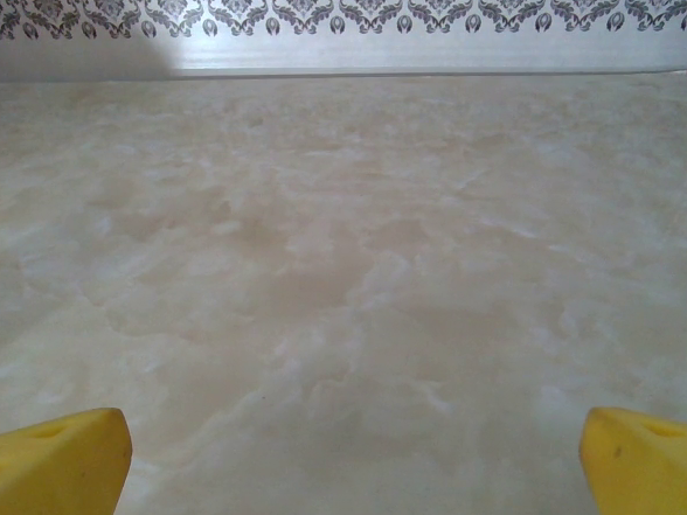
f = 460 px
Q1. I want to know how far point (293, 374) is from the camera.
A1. 8.2 inches from the camera.

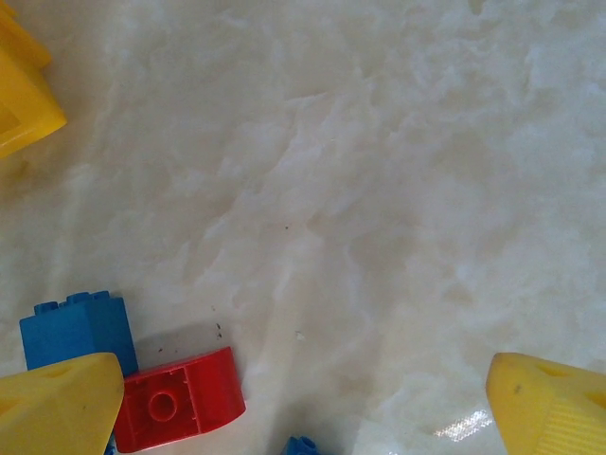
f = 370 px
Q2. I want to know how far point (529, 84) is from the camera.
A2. 7.7 inches from the camera.

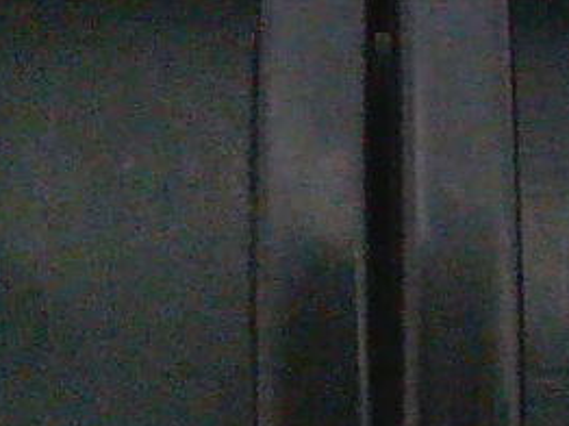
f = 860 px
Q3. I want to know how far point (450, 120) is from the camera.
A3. 2.8 inches from the camera.

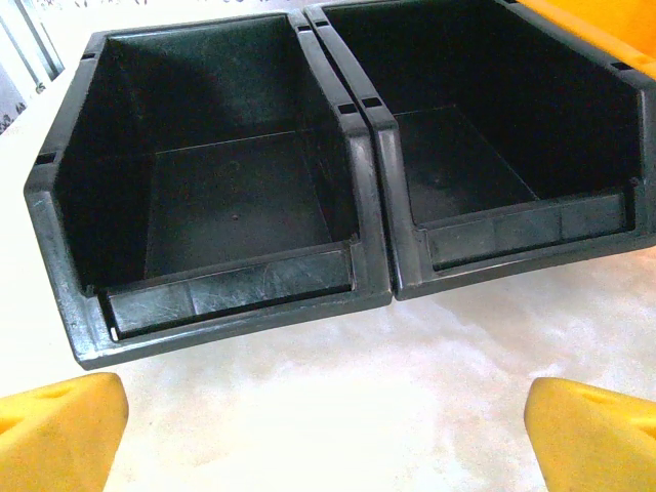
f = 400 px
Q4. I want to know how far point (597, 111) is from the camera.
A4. 7.1 inches from the camera.

